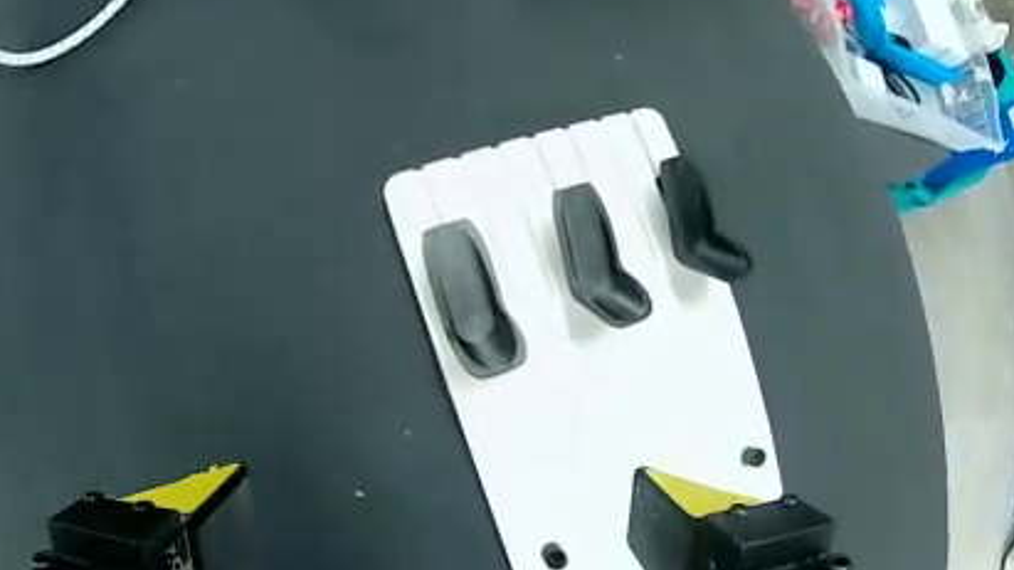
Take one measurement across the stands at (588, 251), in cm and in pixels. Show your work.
Real span ≈ 6.8 cm
Opposite edges: (558, 190), (626, 327)
Span in the image = √((626 − 558)² + (327 − 190)²) = 153 px
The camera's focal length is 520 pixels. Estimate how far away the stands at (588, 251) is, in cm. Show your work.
Depth = focal length × real span / span in the image = 520 × 6.8 / 153 = 23.1 cm
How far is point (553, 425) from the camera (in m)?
0.237
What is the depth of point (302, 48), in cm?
26.8
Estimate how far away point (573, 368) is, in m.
0.242
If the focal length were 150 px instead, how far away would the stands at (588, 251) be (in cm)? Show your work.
Depth = focal length × real span / span in the image = 150 × 6.8 / 153 = 6.7 cm
